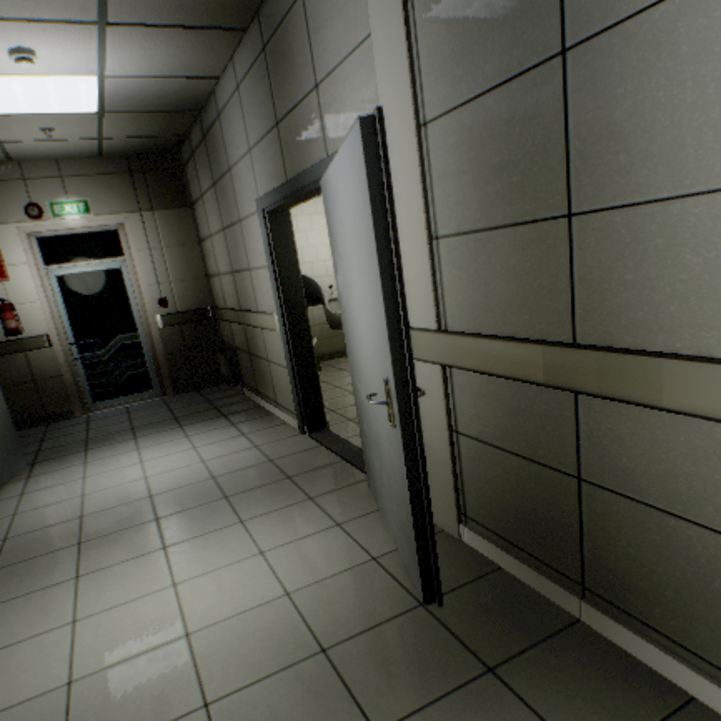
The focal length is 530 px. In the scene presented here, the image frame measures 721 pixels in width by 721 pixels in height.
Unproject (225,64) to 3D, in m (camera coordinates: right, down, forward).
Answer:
(-1.13, -2.47, 4.83)

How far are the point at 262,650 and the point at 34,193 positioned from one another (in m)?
7.00

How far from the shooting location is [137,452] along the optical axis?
216 inches

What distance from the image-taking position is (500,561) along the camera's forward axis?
2.58 meters

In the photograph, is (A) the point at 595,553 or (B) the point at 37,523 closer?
(A) the point at 595,553

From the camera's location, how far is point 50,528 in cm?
390

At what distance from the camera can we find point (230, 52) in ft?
15.1

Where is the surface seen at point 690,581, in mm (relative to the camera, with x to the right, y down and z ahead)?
(1081, 730, 1645)

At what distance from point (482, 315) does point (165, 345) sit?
655 cm

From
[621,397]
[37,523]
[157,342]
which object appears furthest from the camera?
[157,342]

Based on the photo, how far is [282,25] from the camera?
3.69 m

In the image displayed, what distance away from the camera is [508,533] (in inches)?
98.6

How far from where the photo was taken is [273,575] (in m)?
2.82

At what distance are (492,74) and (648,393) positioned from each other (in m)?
1.29

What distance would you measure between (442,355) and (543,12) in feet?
4.55

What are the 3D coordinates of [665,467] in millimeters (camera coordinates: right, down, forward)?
(986, 350, 1662)

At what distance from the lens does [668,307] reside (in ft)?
5.15

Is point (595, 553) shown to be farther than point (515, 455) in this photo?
No

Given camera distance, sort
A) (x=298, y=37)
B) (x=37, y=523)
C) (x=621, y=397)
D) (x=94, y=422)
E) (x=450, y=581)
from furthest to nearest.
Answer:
(x=94, y=422) → (x=37, y=523) → (x=298, y=37) → (x=450, y=581) → (x=621, y=397)

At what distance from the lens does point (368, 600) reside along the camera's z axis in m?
2.47

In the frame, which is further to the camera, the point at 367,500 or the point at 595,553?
the point at 367,500

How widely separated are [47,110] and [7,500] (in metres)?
3.61

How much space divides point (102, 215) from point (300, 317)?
413 centimetres
